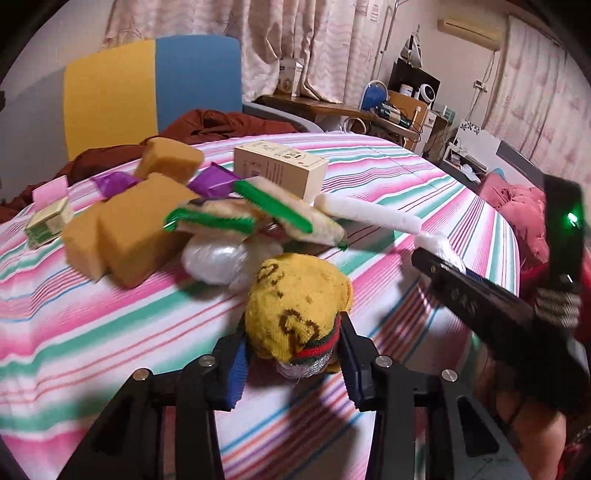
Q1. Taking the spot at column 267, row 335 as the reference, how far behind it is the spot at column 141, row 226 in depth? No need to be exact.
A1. 0.03 metres

